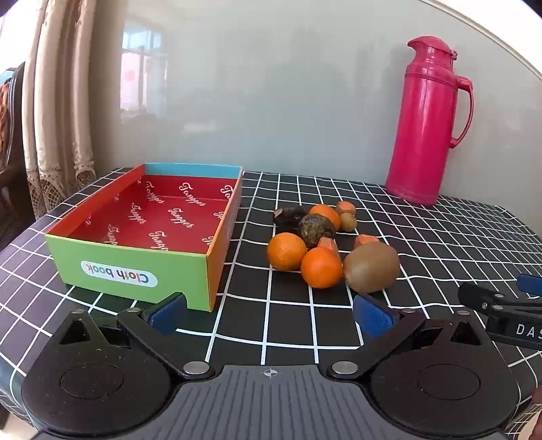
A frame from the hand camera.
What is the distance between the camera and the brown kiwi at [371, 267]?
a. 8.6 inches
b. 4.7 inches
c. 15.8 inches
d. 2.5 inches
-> a.
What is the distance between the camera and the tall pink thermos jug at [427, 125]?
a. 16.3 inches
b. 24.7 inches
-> a.
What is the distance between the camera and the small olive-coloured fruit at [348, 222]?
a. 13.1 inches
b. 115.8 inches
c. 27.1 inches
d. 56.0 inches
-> a.
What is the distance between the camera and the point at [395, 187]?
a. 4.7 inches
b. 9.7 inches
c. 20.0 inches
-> c.
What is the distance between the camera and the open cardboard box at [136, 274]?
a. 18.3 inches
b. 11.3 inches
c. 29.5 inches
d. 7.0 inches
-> d.
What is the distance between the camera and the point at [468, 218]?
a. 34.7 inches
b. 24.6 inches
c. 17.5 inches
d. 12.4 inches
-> c.
